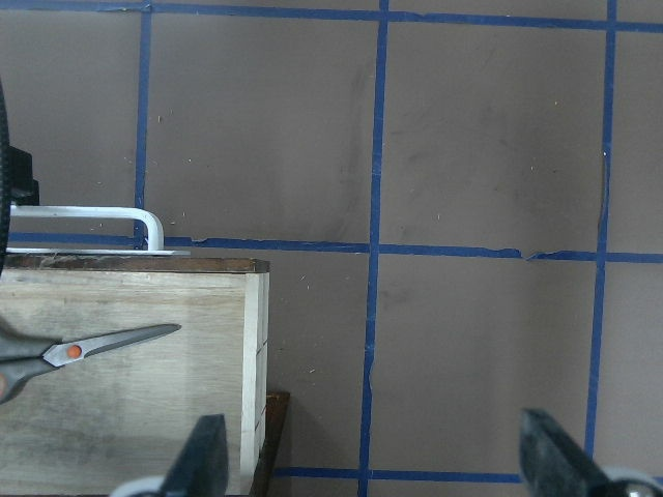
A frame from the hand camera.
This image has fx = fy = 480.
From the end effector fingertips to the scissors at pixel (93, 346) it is 287 millimetres.
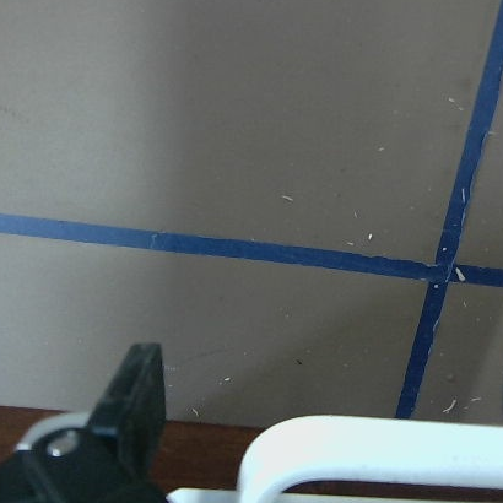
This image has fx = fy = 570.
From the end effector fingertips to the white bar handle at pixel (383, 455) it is 44 millimetres.
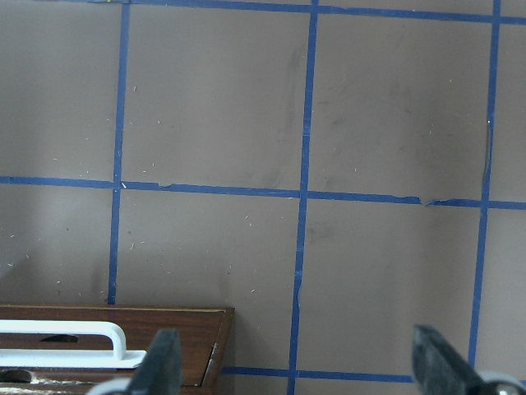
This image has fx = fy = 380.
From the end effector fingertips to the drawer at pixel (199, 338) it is 282 millimetres.
